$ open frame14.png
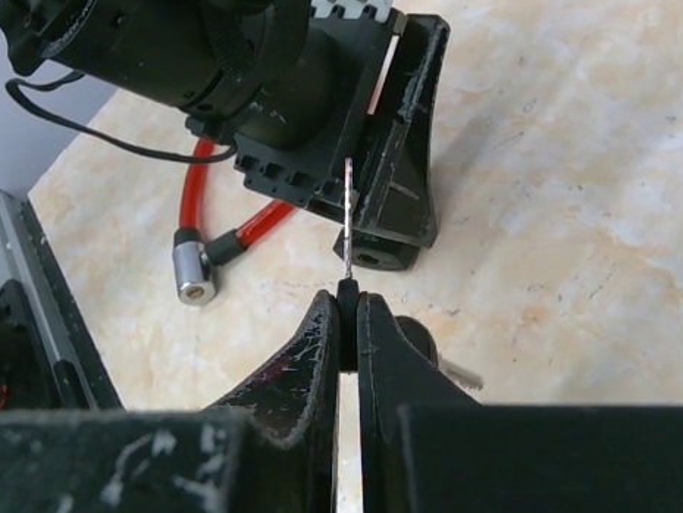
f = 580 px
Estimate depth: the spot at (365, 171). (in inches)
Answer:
About 9.8 inches.
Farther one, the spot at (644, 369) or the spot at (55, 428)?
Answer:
The spot at (644, 369).
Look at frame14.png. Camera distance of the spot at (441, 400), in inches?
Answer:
About 3.2 inches.
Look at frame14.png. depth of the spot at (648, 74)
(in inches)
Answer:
About 11.5 inches.
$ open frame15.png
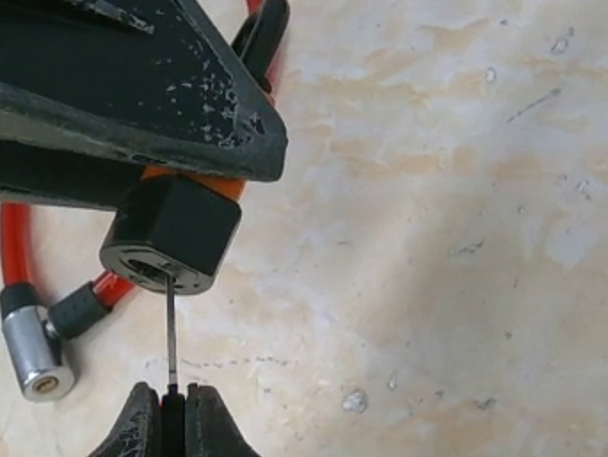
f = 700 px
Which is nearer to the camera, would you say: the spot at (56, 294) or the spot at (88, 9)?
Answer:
The spot at (88, 9).
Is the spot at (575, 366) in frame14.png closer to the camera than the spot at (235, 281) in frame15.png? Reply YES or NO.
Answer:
YES.
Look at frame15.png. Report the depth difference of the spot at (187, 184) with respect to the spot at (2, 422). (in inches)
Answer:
About -7.3 inches.
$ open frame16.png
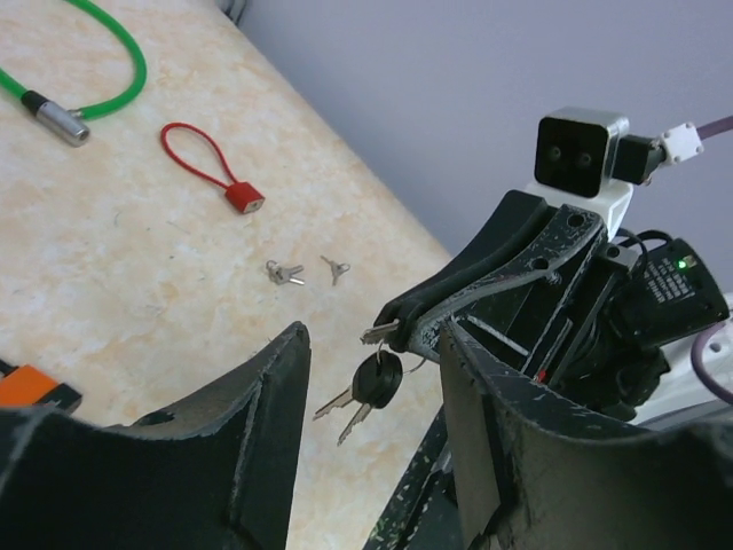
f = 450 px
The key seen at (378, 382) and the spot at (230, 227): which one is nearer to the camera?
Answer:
The key seen at (378, 382).
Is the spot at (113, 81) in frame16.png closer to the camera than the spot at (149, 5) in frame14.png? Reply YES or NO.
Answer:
NO.
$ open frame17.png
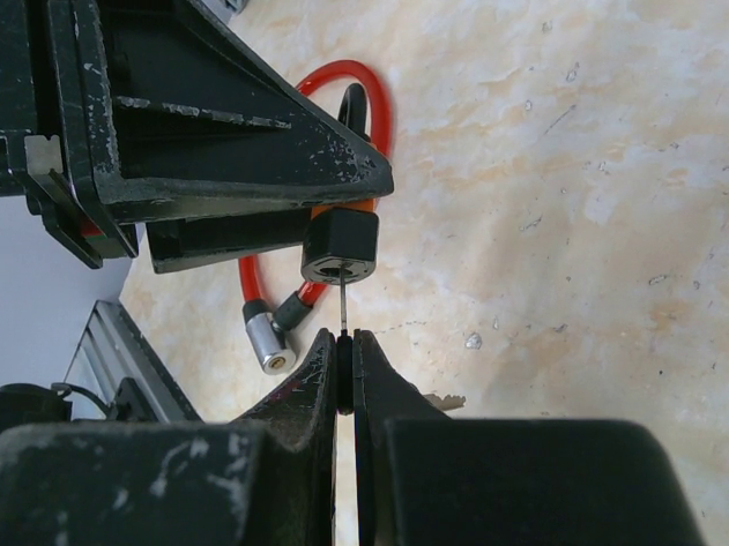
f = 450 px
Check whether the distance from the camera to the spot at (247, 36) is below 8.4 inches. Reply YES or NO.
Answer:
NO.
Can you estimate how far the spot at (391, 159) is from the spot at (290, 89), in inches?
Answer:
About 7.0 inches.
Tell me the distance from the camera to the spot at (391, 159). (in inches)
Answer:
About 12.0 inches.
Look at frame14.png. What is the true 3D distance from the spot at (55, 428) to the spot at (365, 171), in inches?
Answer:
About 8.7 inches.
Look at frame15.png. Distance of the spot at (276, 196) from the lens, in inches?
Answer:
About 11.7 inches.
